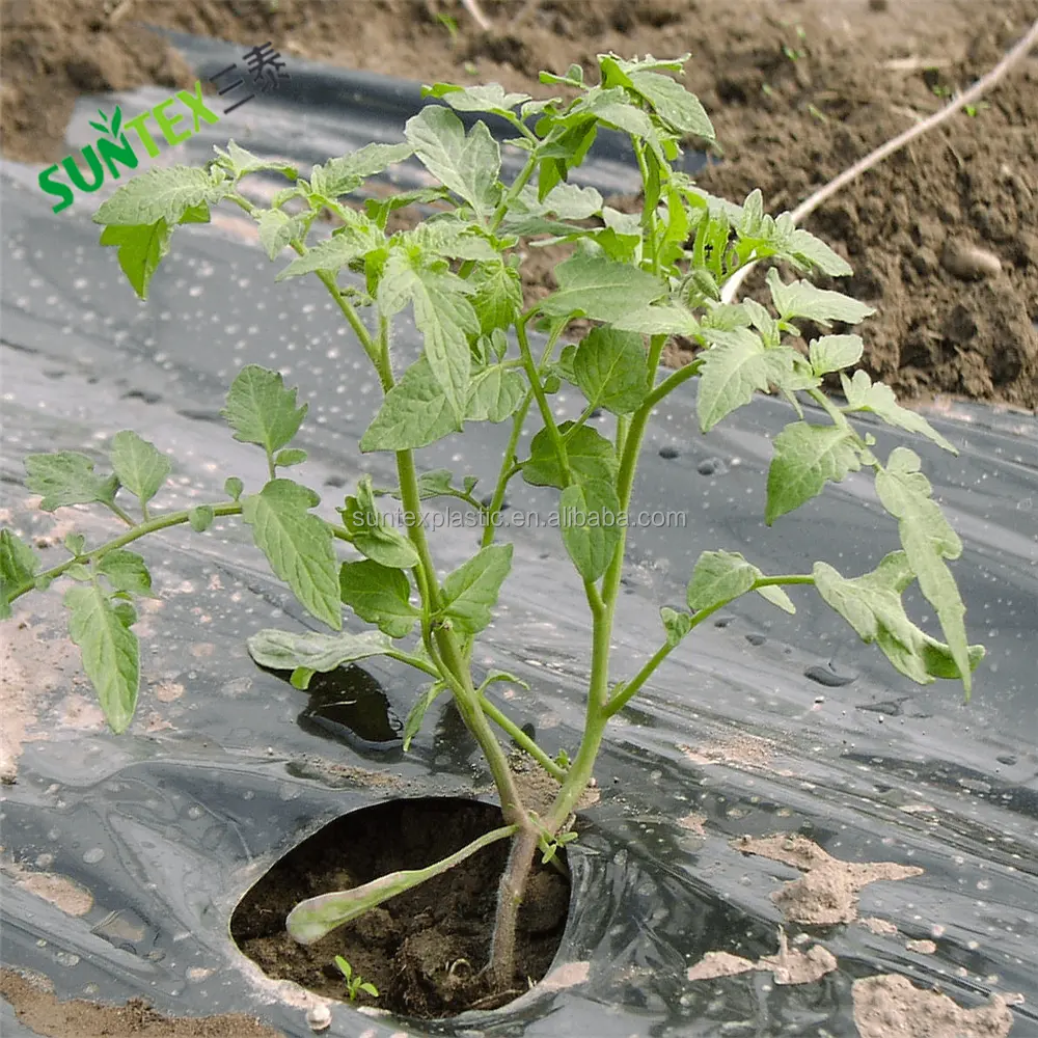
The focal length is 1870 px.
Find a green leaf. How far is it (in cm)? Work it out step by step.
Position in the image: (926, 547)
Endpoints: (895, 447), (967, 694)
Size in the image = √((967 - 895)² + (694 - 447)²) = 257 px
Actual size ≈ 7.5 cm
Distance = focal length × actual size / size in the image = 1870 × 7.5 / 257 = 54.6 cm
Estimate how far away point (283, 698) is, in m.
0.750
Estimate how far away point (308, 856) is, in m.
0.691
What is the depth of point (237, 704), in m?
0.747
